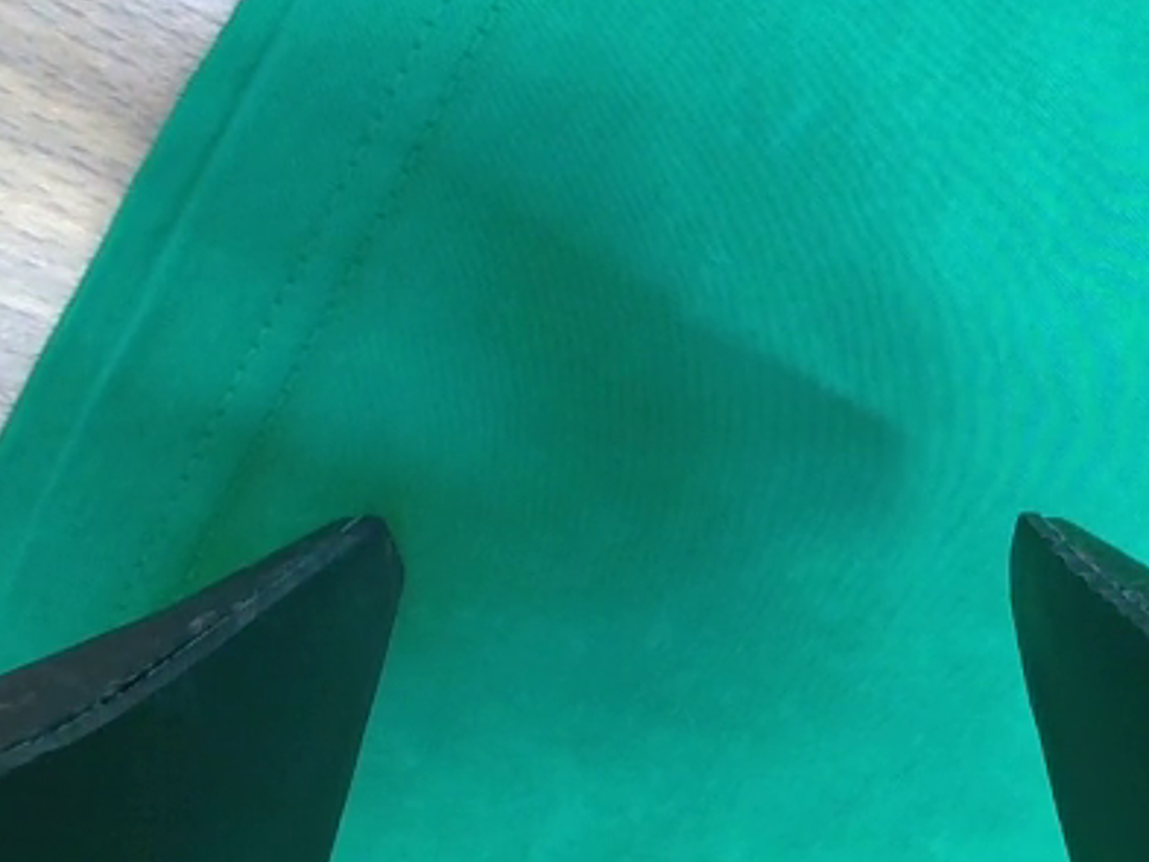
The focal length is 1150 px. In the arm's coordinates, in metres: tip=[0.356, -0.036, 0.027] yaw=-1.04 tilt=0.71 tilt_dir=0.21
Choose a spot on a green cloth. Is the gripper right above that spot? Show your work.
Green cloth: at (758, 150)
Spot straight below the gripper: (678, 510)
Error right in the picture ≈ 0.011 m
Error up in the picture ≈ 0.050 m
Picture right, in the arm's axes = (cos(yaw), sin(yaw)) = (cos(-1.04), sin(-1.04)) = (0.506, -0.862)
Picture up, in the arm's axes = (-sin(yaw), cos(yaw)) = (0.862, 0.506)
Move = error right × picture right + error up × picture up = 0.011 × (0.506, -0.862) + 0.050 × (0.862, 0.506) = (0.049, 0.016) m
Goal = tip + move = (0.356, -0.036) + (0.049, 0.016) = (0.405, -0.020) m
Distance to move = √(0.049² + 0.016²) = 0.052 m
Lined up (within 0.02 m)? 0.052 ≥ 0.02, so no
